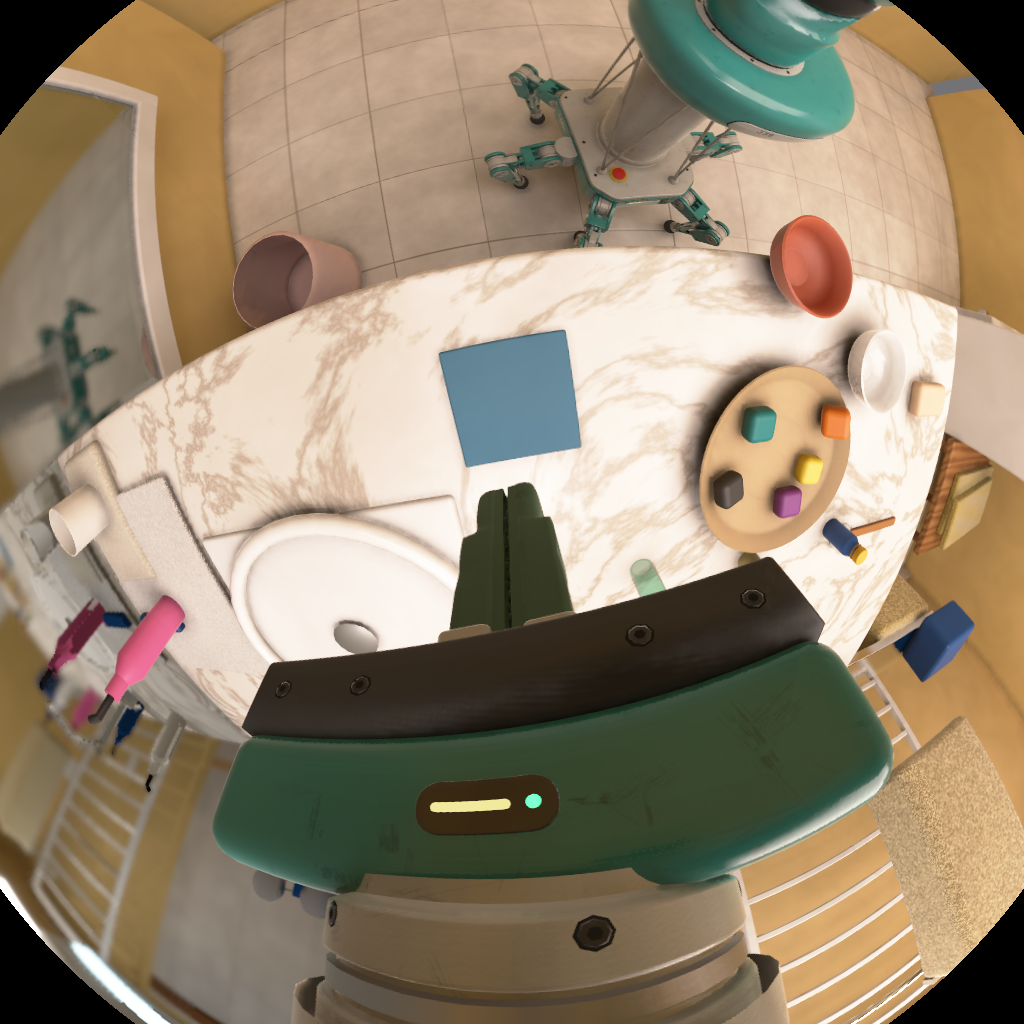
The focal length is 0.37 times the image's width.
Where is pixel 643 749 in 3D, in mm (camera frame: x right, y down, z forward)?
(16, 30, 40)

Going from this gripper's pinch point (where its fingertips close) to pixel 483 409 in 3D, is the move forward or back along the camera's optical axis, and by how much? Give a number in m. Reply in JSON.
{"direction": "forward", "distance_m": 0.175}

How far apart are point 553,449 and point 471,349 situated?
0.117 metres

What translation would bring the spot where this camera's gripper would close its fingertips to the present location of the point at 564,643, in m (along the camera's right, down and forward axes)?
(0.009, 0.023, -0.093)

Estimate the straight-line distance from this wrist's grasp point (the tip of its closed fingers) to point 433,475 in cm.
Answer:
22.6

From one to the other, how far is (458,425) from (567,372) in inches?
4.21

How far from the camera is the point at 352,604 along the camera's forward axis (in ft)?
1.429

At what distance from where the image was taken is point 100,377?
39.9 centimetres

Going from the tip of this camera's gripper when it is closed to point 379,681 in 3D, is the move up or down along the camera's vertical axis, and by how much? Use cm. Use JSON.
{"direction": "down", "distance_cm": 3.2}

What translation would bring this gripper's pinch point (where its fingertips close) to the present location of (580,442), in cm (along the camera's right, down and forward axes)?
(6.3, -6.2, 19.3)

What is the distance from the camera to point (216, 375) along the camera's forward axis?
0.297m

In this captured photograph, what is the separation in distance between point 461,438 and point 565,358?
4.59 inches

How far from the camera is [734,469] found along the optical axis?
1.169 feet

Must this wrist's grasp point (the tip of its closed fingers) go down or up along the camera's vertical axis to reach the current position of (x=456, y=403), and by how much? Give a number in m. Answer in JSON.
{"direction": "up", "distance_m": 0.093}

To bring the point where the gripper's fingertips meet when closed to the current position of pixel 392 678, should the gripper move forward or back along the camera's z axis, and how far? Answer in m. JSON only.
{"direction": "back", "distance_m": 0.090}

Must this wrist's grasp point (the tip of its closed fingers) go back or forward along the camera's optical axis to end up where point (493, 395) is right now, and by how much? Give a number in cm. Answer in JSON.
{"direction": "forward", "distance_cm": 16.9}

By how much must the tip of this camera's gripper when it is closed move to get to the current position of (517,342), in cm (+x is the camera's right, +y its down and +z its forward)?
(0.5, -14.0, 14.7)

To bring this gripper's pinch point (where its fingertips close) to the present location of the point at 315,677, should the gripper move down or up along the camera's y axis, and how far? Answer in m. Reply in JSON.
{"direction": "down", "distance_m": 0.035}

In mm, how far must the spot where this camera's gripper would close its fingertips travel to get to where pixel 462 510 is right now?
236

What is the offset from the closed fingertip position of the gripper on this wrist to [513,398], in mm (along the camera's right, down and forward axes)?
(1, -97, 171)
